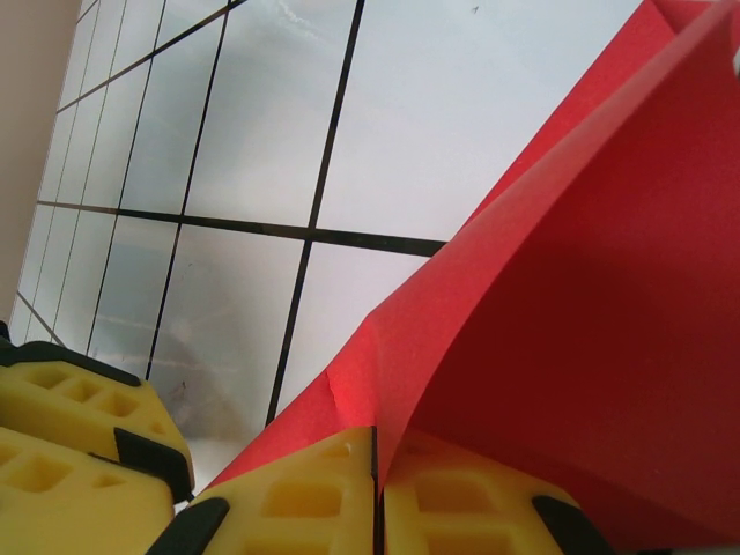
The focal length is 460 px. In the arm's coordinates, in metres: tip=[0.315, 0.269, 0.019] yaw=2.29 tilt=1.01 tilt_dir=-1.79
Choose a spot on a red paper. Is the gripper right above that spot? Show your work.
Red paper: at (563, 343)
Spot straight below the gripper: (412, 448)
Gap right in the picture ~ 0.039 m
Gap up in the picture ~ 0.017 m
Picture right, in the arm's axes = (cos(yaw), sin(yaw)) = (cos(2.29), sin(2.29)) = (-0.659, 0.752)
Picture up, in the arm's axes = (-sin(yaw), cos(yaw)) = (-0.752, -0.659)
Move = gap right * picture right + gap up * picture up = 0.039 * (-0.659, 0.752) + 0.017 * (-0.752, -0.659) = (-0.038, 0.018) m
New position = tip + move = (0.315, 0.269) + (-0.038, 0.018) = (0.277, 0.287) m
Distance to move = sqrt((-0.038)**2 + 0.018**2) = 0.042 m
Lined up (within 0.02 m)? 0.042 >= 0.02, so no
